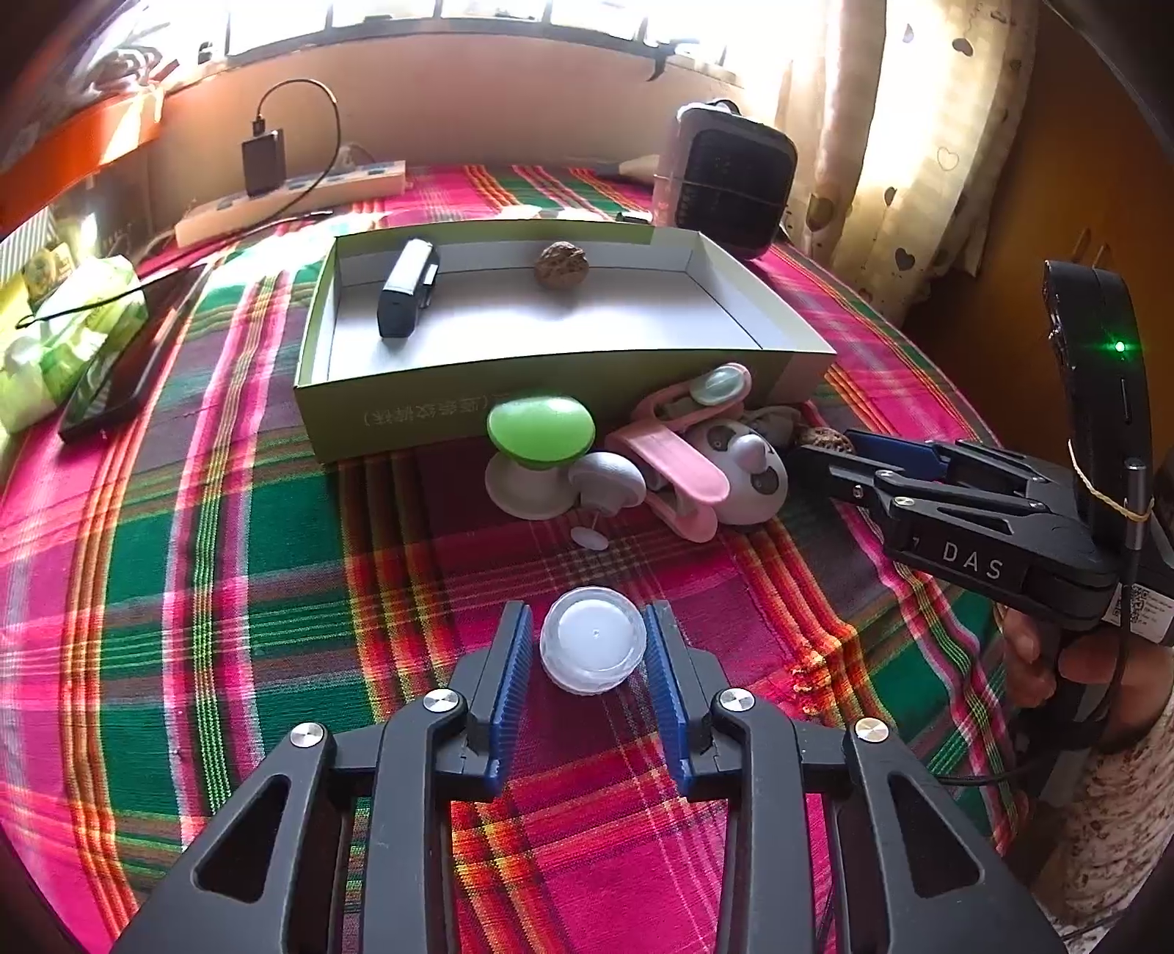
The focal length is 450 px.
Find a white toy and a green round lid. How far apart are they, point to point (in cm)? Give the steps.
White toy: pixel (739, 452), depth: about 15.7 cm
Green round lid: pixel (540, 432), depth: about 13.3 cm
Difference across the image: about 6.9 cm
Depth difference = 15.7 - 13.3 = 2.4 cm
Total distance = sqrt(difference across the image^2 + depth difference^2) = sqrt(6.9^2 + 2.4^2) = 7.3 cm
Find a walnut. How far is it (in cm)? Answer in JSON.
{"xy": [560, 266], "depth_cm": 22.5}
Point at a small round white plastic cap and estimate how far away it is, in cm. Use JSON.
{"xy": [593, 641], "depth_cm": 11.2}
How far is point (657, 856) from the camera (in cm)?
9.1
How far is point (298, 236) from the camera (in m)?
0.26
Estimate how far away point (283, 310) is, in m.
0.20
